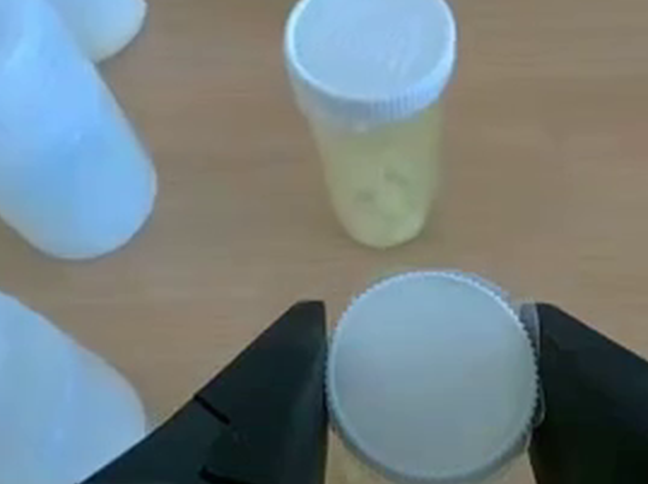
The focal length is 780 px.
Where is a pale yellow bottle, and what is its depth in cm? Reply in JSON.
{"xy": [372, 22], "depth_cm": 12.4}
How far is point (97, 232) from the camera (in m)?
0.169
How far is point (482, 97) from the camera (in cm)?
18.7
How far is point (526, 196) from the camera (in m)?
0.175
